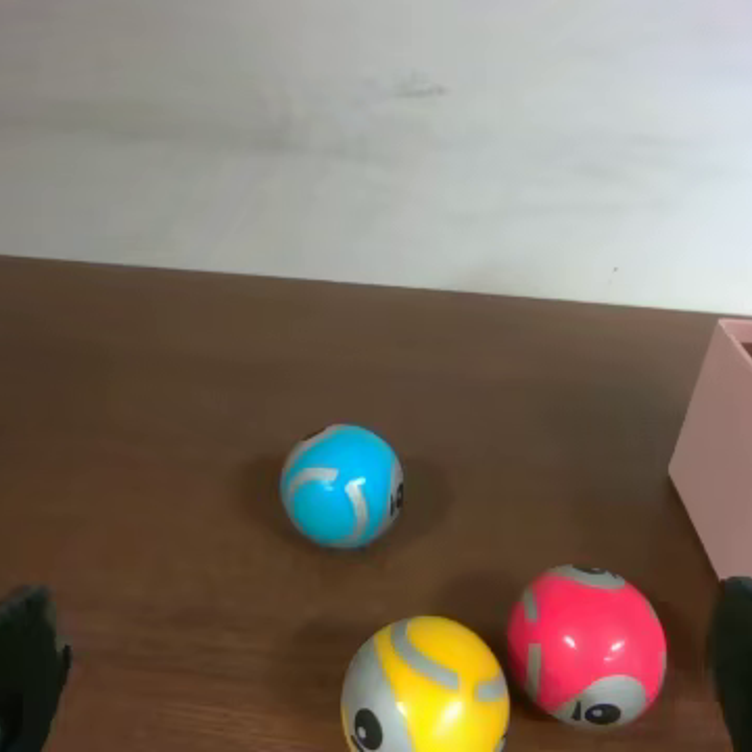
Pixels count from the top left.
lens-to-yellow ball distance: 0.218 m
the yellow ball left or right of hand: right
